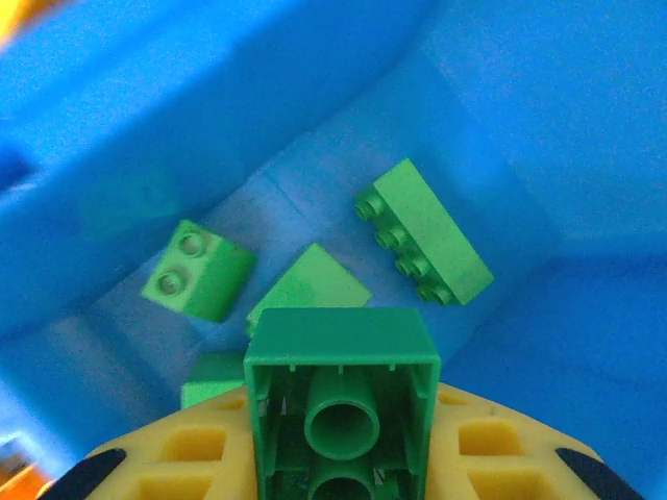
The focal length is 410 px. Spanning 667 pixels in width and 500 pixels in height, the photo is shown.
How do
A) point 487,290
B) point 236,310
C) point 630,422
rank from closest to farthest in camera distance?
1. point 630,422
2. point 236,310
3. point 487,290

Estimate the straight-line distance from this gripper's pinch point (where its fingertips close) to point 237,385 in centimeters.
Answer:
5.2

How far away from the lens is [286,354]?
0.07 meters

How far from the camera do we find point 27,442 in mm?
116

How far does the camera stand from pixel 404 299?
0.643 feet

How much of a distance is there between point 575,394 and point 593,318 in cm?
3.8

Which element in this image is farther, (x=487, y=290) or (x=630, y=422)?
(x=487, y=290)

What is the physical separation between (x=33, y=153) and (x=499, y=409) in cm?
9.4

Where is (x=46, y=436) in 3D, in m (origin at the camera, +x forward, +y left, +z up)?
(0.117, 0.084, -0.054)

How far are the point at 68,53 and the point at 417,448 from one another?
0.09m

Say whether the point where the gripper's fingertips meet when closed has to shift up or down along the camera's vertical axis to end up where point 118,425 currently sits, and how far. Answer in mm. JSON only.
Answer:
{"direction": "down", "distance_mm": 27}

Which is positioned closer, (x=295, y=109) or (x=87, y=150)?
(x=87, y=150)

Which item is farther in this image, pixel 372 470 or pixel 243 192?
pixel 243 192

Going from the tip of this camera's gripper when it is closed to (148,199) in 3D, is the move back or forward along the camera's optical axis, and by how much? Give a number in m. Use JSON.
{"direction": "forward", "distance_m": 0.020}

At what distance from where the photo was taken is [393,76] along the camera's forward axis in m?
0.20

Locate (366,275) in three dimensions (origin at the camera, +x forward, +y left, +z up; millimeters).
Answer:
(193, -15, -12)

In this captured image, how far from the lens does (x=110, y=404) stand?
0.15 meters

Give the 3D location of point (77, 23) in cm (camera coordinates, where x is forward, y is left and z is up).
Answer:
(7.1, 4.6, 4.0)

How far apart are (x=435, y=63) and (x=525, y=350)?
0.14 metres

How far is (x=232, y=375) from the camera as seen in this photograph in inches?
5.55

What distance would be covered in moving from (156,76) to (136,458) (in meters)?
0.07

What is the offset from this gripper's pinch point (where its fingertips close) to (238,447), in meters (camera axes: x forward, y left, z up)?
(-0.028, 0.017, 0.004)

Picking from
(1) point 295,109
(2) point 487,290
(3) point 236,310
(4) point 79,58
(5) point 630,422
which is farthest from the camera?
(2) point 487,290

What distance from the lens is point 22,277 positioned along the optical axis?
0.10 meters

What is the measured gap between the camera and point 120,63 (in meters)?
0.07

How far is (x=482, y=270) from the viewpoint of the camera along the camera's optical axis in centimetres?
17.0

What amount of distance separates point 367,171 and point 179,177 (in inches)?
3.95
